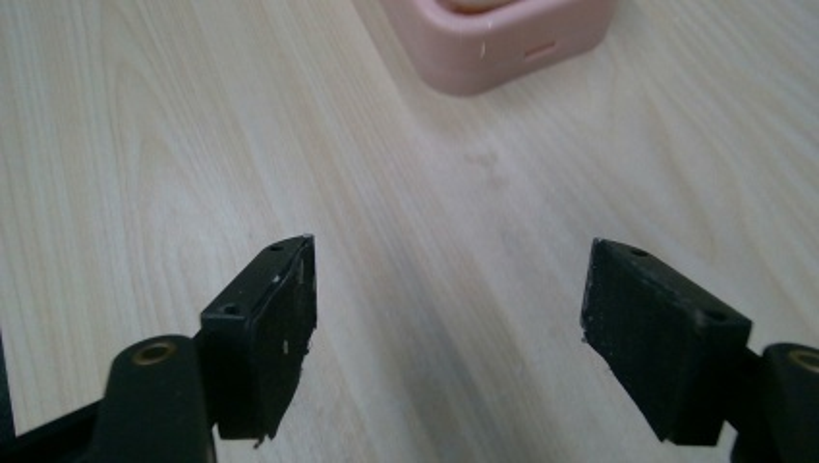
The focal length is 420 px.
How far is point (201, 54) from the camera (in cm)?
18.5
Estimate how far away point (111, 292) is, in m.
0.155
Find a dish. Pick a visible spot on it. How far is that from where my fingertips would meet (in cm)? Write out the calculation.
Where the fingertips would meet: at (442, 255), depth ≈ 11.2 cm
Dish: at (503, 49), depth ≈ 15.5 cm
Ahead = object depth - fingertip depth = 15.5 - 11.2 = 4.3 cm
Right of the fingertips ≈ 2.6 cm
Down from the fingertips ≈ -7.4 cm
Distance = √(ahead² + right² + down²) = √(4.3² + 2.6² + (-7.4)²) = 8.9 cm
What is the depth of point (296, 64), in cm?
18.0
